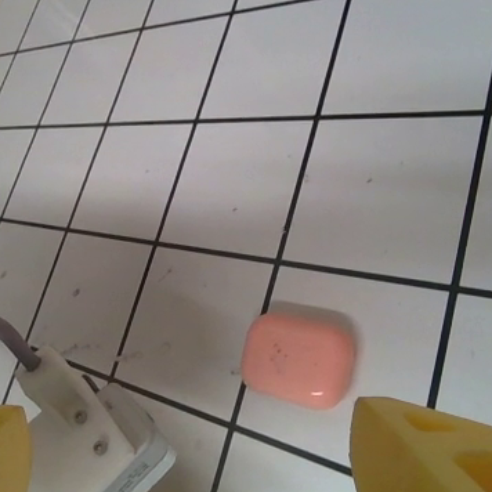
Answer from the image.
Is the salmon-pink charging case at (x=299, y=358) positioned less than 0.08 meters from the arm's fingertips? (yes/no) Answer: no
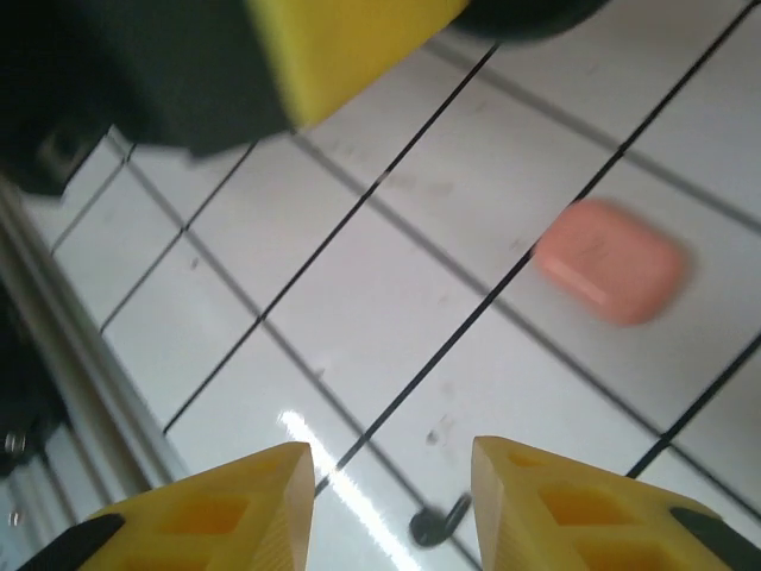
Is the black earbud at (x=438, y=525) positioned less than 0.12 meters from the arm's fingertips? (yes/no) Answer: no
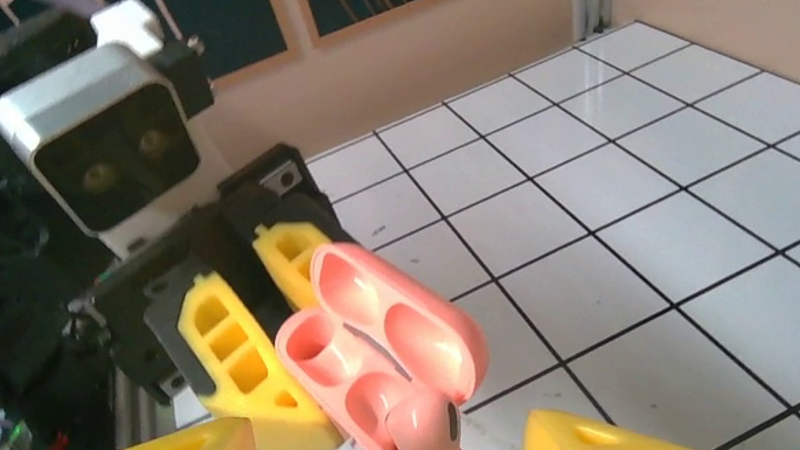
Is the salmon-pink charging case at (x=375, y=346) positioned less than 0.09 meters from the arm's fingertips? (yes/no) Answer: yes
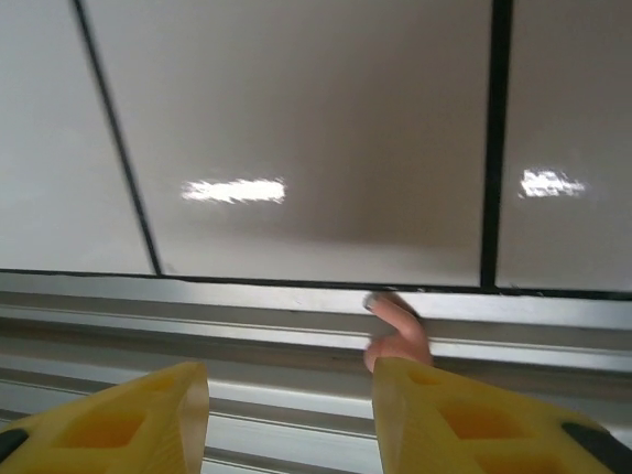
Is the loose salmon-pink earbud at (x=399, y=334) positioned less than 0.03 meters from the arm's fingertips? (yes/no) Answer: no
